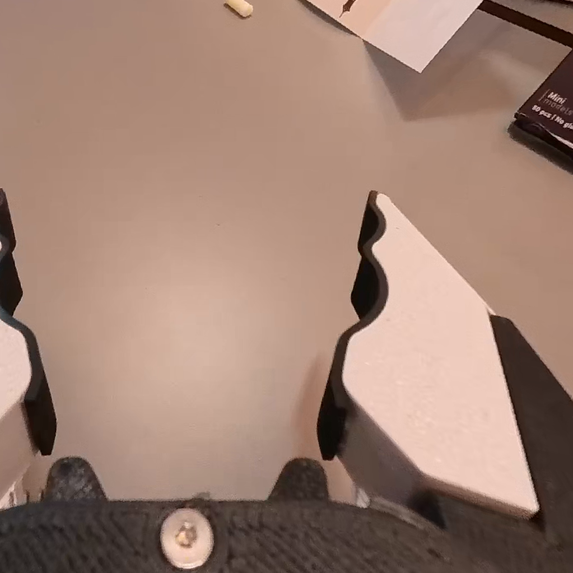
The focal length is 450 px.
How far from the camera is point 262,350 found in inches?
8.01

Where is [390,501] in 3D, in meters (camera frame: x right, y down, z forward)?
(0.013, 0.030, 0.075)

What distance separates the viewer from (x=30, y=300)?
0.186m

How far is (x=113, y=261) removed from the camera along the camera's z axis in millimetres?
205

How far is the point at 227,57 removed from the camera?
0.295m

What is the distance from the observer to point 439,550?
59 mm

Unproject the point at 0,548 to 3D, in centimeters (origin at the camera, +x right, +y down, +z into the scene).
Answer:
(-3.1, 2.8, 4.7)

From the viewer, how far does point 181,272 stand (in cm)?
21.1

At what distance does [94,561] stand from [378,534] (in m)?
0.031

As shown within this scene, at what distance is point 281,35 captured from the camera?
0.318 metres

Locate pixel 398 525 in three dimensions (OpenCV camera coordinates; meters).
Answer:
(0.011, 0.026, 0.060)

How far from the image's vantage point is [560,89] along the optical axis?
0.941 feet

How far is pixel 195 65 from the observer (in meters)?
0.285
